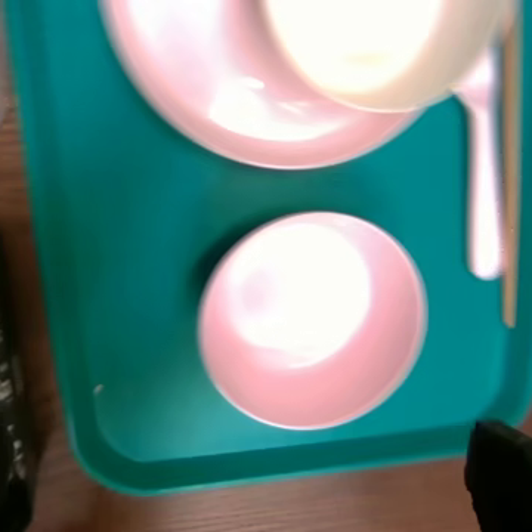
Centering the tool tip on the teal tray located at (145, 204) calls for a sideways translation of 5 cm to the left.
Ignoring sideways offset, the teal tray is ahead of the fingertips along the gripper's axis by 19 cm.
